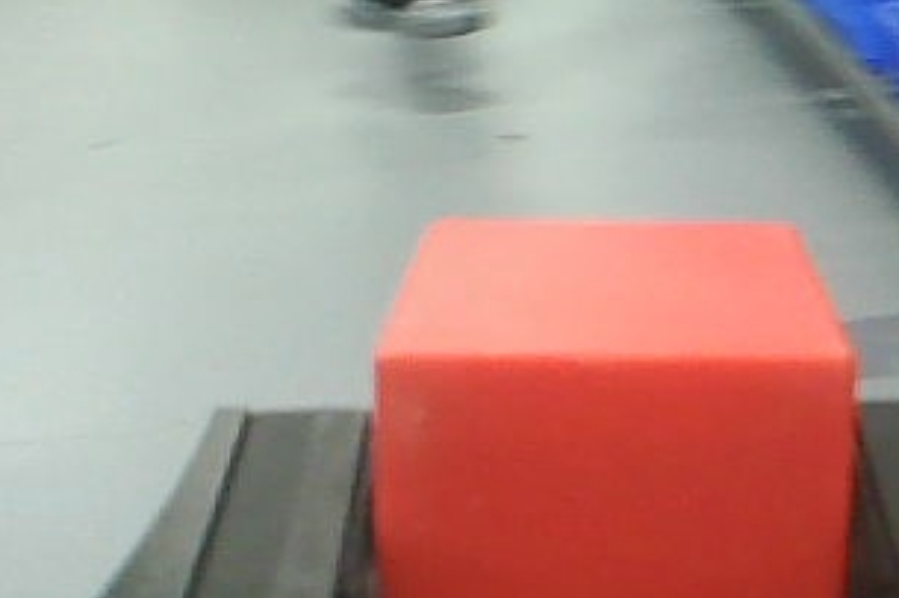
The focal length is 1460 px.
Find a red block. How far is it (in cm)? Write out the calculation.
Position in the image: (617, 425)
Edges: (375, 499), (850, 499)
Apparent size = 850 − 375 = 475 px
Actual size ≈ 3.5 cm
Depth = focal length × actual size ÷ apparent size = 1460 × 3.5 ÷ 475 = 10.8 cm
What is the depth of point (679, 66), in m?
2.69
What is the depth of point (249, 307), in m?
2.03
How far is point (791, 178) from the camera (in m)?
2.30
